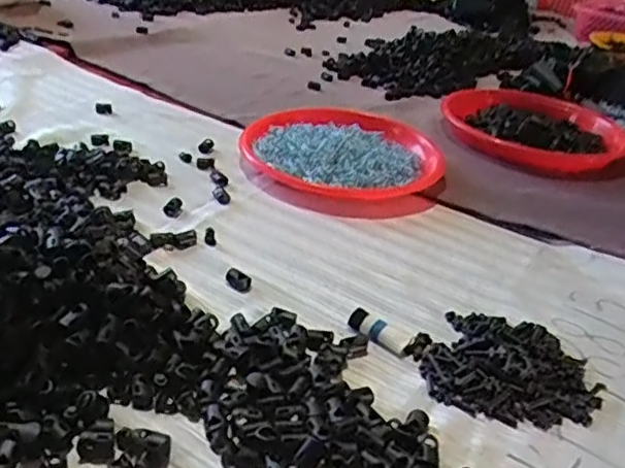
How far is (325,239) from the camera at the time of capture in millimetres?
587

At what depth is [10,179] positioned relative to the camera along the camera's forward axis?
1.819 feet

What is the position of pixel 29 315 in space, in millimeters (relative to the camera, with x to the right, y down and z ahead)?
(-177, 51, 399)

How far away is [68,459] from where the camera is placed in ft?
1.169

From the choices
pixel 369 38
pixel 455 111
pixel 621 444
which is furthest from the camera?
pixel 369 38

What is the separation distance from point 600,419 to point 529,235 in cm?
22.3

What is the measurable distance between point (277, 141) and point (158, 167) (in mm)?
136

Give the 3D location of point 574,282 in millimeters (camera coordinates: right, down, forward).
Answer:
(224, 42, 547)

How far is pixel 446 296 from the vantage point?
1.744ft

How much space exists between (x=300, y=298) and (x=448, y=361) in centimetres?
12.8

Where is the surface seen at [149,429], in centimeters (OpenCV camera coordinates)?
(-9.6, 11.5, 37.5)

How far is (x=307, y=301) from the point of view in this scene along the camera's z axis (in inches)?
20.00

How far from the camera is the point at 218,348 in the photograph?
0.429 m

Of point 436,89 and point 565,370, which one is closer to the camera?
point 565,370

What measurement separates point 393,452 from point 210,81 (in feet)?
2.209

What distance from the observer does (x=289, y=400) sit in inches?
15.77

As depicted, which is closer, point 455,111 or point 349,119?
point 349,119

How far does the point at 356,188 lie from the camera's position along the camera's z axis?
2.127 feet

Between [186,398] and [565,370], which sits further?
[565,370]

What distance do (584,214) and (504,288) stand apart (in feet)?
0.488

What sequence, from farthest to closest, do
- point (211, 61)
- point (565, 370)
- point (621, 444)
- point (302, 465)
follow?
point (211, 61) > point (565, 370) > point (621, 444) > point (302, 465)

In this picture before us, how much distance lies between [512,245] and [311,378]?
26.8 centimetres

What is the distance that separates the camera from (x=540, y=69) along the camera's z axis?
0.869m
